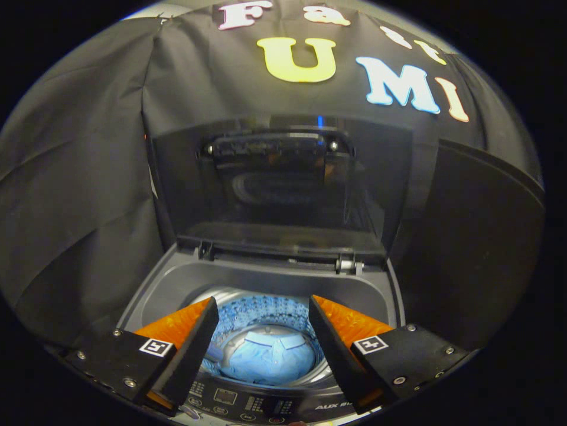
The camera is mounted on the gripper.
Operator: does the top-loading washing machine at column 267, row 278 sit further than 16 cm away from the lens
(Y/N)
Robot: Y.
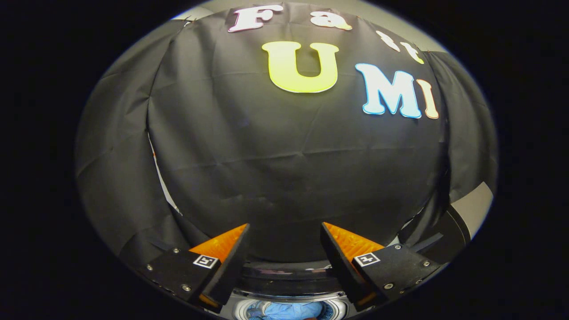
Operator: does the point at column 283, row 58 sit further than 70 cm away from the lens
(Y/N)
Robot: N.
